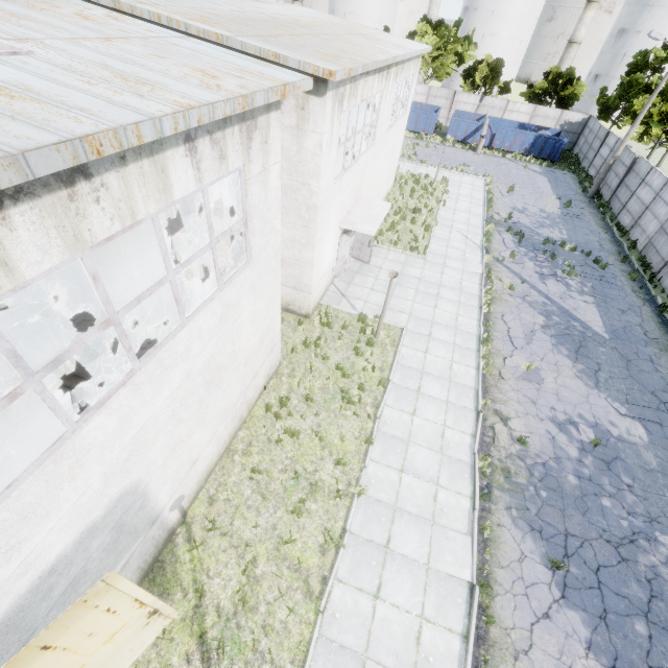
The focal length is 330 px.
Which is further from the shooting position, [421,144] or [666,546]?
[421,144]

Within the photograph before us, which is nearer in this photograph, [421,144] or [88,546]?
[88,546]

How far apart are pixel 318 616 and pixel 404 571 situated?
7.05ft

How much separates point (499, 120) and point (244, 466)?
45212mm

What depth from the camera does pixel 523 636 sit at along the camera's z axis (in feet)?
23.5

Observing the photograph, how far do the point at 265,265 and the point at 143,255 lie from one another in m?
4.79

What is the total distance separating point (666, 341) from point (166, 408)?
66.4 ft

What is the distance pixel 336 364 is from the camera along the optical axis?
11.6 m

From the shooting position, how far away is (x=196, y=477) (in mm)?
8031

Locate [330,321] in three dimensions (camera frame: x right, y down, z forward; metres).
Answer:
(-0.15, -0.48, 13.30)

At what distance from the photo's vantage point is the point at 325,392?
1109 centimetres

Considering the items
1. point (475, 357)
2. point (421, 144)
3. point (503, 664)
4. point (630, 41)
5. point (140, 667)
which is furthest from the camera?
point (630, 41)

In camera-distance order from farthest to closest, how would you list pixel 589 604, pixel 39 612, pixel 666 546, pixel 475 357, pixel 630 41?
pixel 630 41
pixel 475 357
pixel 666 546
pixel 589 604
pixel 39 612

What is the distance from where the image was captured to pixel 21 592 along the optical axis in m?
4.18

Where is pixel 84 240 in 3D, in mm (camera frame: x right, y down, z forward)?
(-2656, -993, 3549)

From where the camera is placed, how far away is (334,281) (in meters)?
15.7

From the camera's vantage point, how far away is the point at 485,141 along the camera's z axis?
35.8m

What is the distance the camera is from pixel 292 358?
12.0 metres

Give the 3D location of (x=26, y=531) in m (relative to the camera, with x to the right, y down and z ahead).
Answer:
(-3.66, 2.36, 3.98)

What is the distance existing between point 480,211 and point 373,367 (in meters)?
17.8

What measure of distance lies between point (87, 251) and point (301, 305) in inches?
381

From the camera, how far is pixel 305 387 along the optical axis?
11.0 meters
